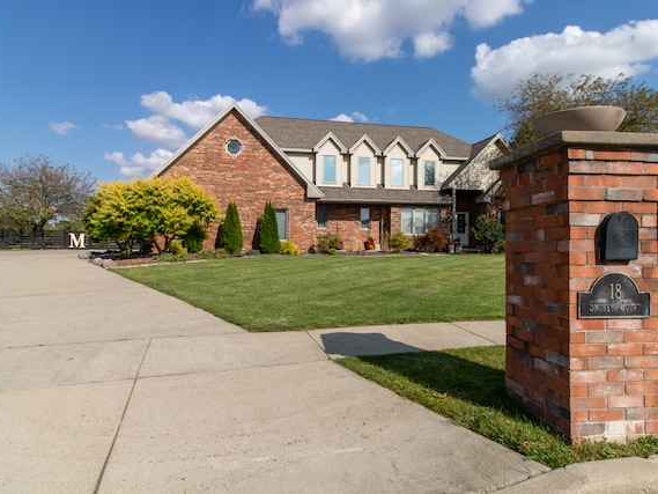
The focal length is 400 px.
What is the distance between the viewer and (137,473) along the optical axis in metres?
2.50

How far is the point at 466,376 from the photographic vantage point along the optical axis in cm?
406

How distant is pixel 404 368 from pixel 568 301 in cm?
198

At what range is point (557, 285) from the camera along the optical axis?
2877mm

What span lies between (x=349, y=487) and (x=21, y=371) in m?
3.96

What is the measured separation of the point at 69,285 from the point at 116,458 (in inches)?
378

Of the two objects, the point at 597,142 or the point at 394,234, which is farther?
the point at 394,234

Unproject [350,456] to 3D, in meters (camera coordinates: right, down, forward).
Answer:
(0.15, 1.39, 2.68)

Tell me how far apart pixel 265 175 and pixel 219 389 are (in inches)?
674

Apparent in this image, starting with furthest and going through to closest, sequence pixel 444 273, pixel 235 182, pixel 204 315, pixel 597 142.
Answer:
pixel 235 182
pixel 444 273
pixel 204 315
pixel 597 142

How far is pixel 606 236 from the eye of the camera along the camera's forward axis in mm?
2779

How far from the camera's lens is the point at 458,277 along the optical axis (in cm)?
1116

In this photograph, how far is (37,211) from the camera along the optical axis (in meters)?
35.3

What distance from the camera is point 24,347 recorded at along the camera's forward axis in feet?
17.0

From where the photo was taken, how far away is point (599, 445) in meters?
2.70

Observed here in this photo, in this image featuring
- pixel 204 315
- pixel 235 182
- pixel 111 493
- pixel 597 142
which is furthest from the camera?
pixel 235 182

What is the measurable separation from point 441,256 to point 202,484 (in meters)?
17.9

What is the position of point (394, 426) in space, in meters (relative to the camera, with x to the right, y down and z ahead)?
(0.50, 1.37, 3.08)

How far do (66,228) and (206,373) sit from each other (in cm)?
4719

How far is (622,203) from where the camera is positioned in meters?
2.84

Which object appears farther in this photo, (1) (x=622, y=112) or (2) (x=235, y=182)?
(2) (x=235, y=182)

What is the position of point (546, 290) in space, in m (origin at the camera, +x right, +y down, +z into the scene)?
(1.61, 0.33, 3.01)
